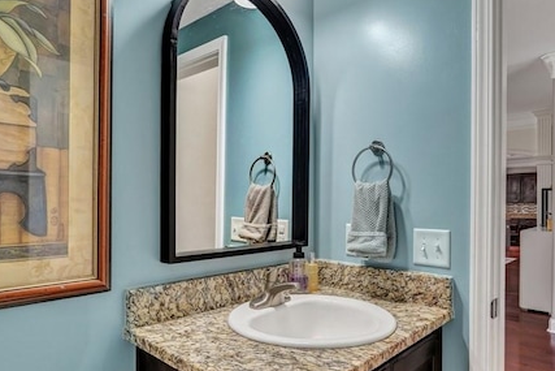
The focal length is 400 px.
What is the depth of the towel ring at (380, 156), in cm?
145.9
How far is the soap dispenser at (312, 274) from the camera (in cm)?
148.4
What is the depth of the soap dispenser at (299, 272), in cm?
147.0
